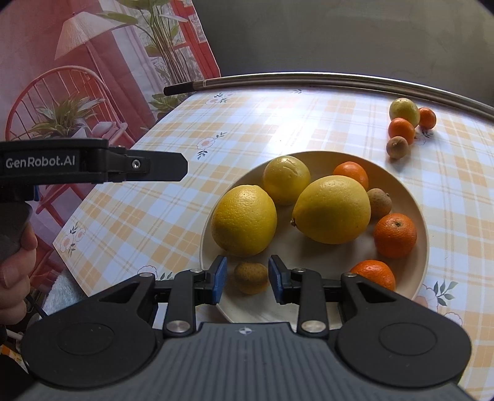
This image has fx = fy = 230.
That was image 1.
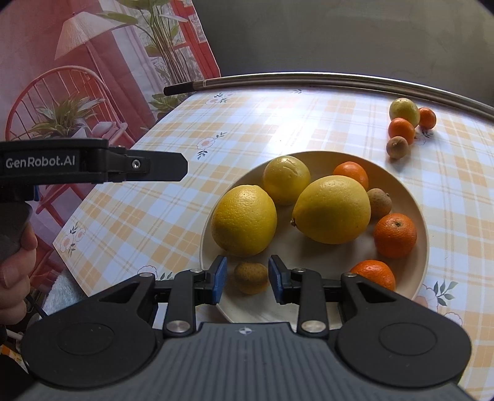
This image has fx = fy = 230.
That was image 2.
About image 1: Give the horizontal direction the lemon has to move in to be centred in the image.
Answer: left
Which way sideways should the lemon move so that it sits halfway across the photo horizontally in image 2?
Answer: left
